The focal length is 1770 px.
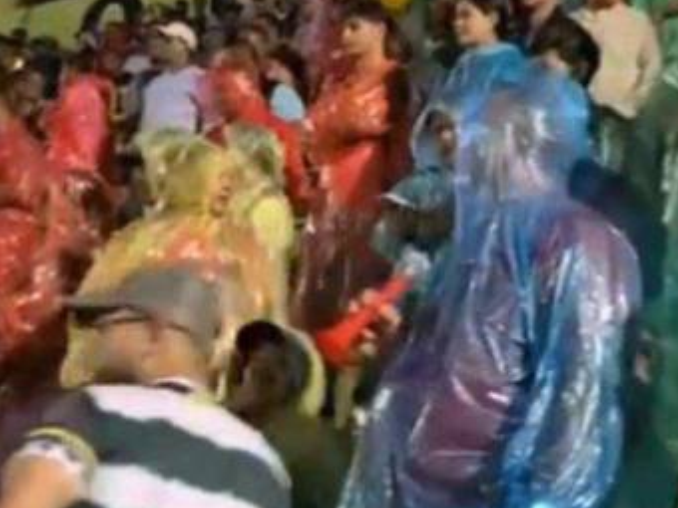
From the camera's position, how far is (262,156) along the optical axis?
351 cm

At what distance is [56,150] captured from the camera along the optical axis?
4392mm

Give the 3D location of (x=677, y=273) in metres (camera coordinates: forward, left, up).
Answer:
(2.65, -0.51, -0.03)

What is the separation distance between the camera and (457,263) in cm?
231

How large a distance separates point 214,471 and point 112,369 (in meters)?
0.19

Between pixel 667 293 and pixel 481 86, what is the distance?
453mm

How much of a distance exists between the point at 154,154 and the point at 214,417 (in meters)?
1.39

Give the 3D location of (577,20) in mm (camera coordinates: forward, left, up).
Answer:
(3563, -482, 472)

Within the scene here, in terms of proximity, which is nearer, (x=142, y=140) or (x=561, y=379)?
(x=561, y=379)

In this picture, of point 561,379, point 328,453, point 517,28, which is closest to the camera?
point 561,379

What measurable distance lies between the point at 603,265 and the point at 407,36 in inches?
76.7

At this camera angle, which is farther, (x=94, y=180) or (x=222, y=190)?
(x=94, y=180)

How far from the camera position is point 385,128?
358cm

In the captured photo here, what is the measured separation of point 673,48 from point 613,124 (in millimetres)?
211

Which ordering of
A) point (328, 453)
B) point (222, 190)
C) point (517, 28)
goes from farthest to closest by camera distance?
point (517, 28) > point (222, 190) > point (328, 453)

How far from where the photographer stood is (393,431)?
225cm

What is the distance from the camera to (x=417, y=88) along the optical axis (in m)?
3.72

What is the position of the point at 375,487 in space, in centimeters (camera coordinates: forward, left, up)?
(225, -5, -30)

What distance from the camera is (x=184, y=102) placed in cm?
455

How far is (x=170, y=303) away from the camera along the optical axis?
6.16 feet

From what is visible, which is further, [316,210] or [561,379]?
[316,210]

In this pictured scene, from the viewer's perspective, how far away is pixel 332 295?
3331 mm

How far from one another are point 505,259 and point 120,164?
2383mm
